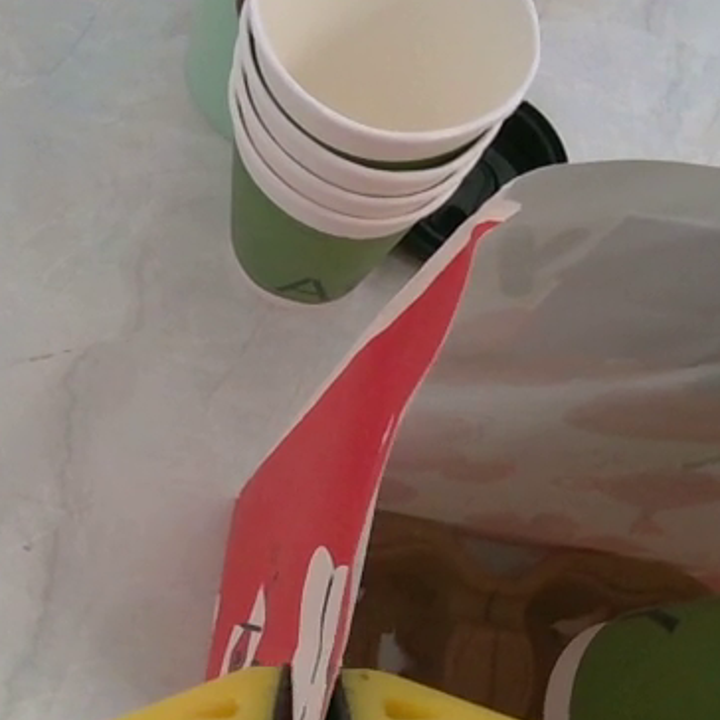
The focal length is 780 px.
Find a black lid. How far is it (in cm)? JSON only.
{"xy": [527, 145], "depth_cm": 37.6}
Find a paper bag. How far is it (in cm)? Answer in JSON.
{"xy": [689, 372], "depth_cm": 15.6}
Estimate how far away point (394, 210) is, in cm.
25.3
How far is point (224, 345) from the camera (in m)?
0.354
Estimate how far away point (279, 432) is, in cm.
34.9
